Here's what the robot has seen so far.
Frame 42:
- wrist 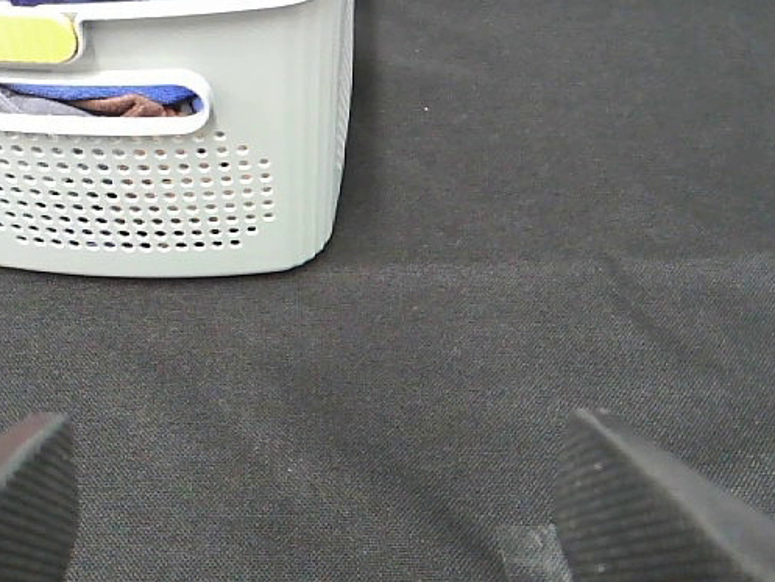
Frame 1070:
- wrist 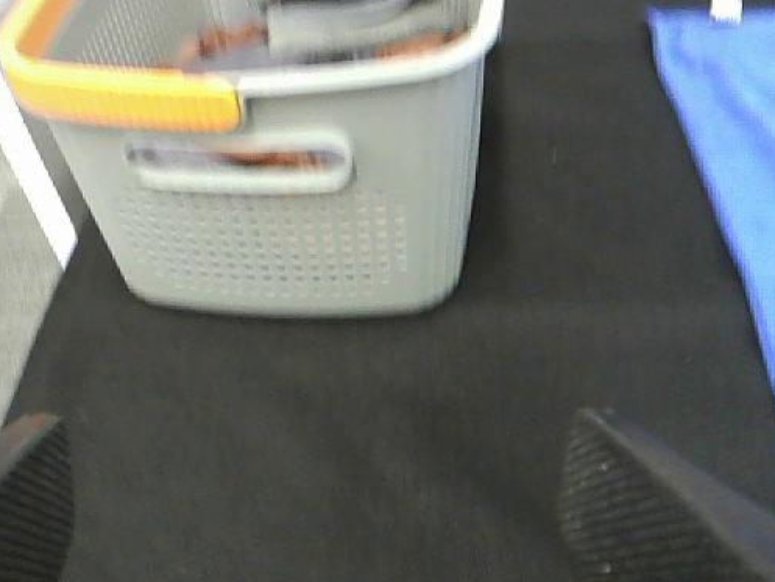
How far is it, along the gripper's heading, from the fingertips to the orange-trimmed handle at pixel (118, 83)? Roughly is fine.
roughly 27 centimeters

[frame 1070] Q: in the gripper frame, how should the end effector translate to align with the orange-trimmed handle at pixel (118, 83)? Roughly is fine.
left 9 centimeters / up 2 centimeters

